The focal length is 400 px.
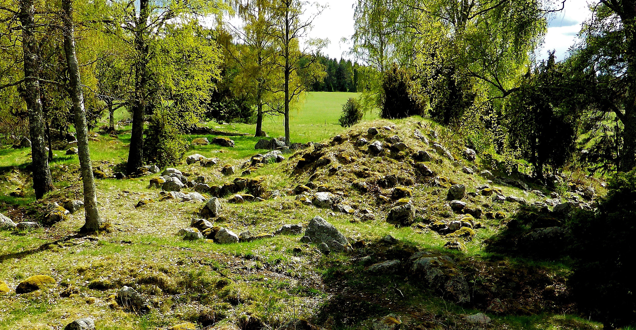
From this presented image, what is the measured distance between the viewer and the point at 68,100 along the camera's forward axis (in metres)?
19.2

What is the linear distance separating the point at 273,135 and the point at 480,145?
85.9ft

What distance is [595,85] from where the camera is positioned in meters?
12.0

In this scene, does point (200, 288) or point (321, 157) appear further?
point (321, 157)

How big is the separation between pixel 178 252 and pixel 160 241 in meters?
1.32

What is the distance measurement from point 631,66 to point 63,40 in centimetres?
1655

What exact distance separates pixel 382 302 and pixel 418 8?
2442 centimetres

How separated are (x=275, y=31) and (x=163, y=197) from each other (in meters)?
18.7

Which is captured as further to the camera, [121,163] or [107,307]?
[121,163]

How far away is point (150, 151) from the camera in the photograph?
72.3 ft

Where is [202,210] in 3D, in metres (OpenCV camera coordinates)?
(-4.57, 1.81, 15.60)

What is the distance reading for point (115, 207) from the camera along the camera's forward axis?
1545 centimetres

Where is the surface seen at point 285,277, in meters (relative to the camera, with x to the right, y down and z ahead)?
(-0.90, 3.06, 10.86)

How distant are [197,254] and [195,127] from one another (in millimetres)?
22052

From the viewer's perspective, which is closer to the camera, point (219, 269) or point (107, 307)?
point (107, 307)

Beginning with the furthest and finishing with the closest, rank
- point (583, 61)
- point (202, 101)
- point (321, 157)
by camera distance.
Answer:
point (202, 101), point (321, 157), point (583, 61)

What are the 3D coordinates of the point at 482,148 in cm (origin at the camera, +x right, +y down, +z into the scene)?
(664, -67, 1663)

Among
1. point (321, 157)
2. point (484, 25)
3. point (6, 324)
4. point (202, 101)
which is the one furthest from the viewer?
point (202, 101)

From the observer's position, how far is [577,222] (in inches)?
260

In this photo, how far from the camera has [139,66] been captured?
19.1 metres

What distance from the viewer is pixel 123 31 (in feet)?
60.1

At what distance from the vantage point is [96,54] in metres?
20.6

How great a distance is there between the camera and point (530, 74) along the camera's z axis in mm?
17015
